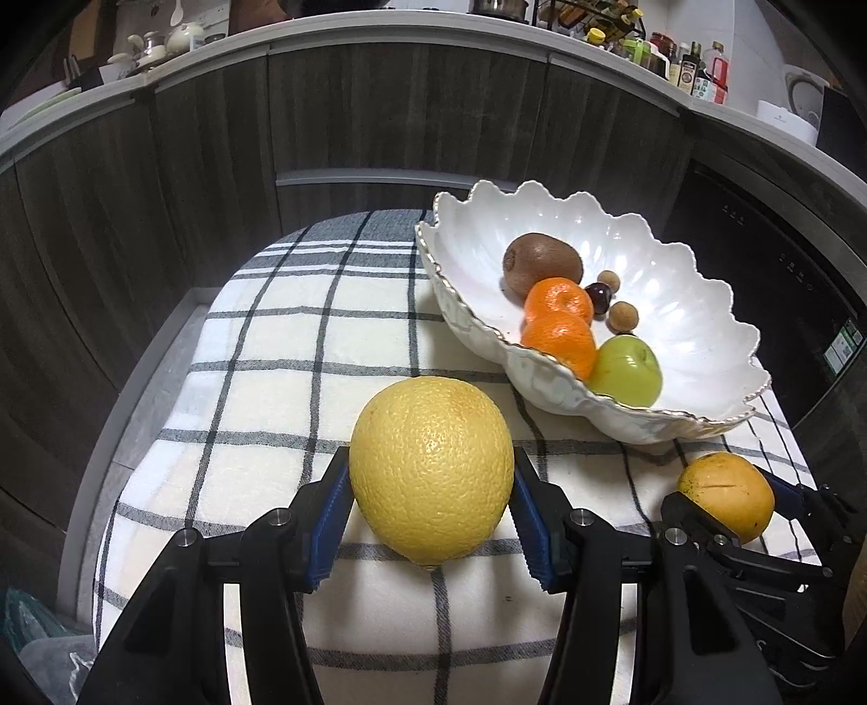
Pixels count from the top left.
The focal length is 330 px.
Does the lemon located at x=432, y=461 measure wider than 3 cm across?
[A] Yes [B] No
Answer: A
